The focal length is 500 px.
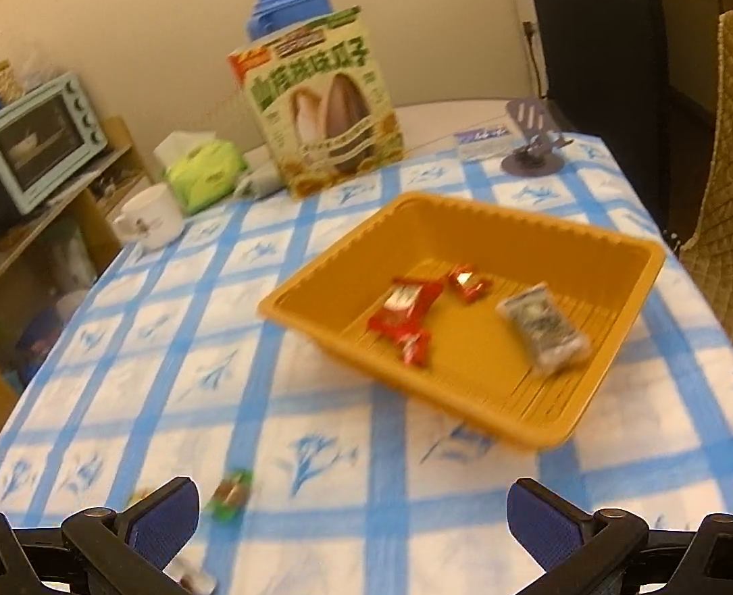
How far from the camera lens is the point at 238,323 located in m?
0.529

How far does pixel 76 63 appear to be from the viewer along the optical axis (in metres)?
1.283

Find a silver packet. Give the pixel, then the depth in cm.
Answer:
[544, 327], 37.3 cm

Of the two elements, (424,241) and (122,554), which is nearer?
(122,554)

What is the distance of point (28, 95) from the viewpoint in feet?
3.651

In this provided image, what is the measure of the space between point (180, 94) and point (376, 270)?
1.211 metres

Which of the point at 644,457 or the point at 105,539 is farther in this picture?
the point at 644,457

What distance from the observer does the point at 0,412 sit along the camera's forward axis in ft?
3.045

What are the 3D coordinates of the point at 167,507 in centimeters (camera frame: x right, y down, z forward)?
(-4.5, 4.6, 10.1)

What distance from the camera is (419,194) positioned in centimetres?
50.7

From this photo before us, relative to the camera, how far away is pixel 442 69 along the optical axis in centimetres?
127.1

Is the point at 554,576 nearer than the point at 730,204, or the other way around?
the point at 554,576

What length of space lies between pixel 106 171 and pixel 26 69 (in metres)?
0.441

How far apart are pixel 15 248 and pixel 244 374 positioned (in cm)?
90.1

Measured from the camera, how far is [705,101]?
227.9 centimetres

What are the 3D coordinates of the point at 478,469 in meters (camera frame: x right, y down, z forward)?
(0.075, 0.113, 0.317)

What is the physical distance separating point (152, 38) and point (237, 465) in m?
1.368

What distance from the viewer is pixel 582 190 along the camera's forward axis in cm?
56.3
